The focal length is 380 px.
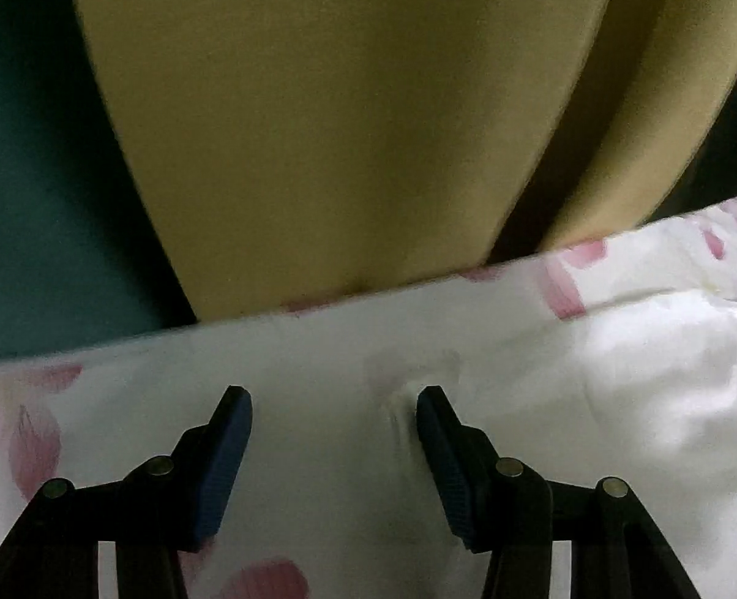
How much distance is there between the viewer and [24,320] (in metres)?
0.10

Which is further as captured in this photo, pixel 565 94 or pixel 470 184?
pixel 470 184

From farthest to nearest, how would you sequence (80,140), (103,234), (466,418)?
(466,418)
(103,234)
(80,140)

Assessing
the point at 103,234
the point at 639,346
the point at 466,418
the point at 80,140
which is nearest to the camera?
the point at 80,140

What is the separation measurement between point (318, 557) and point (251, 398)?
0.193 ft

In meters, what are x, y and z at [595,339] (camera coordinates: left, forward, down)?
(-0.106, 0.152, 0.019)

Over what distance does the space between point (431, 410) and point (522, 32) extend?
0.334ft

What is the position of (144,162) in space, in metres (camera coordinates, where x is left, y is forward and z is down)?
(0.052, 0.073, -0.032)

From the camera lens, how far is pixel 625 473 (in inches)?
4.39

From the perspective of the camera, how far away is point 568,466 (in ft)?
0.38

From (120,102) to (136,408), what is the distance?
102mm

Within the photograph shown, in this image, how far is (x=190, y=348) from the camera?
130 mm

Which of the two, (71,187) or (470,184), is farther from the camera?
(470,184)

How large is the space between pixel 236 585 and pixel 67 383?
0.10 meters

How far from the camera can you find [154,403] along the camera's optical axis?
0.378 feet

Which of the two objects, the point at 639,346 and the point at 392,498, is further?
the point at 639,346

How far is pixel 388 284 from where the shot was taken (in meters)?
0.15

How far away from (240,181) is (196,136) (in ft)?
0.06

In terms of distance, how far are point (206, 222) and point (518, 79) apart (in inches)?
3.57

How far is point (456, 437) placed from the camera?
3.59 inches

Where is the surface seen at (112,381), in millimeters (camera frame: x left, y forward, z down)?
(95, 116, 32)

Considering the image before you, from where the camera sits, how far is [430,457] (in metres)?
0.11

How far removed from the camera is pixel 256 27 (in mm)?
55
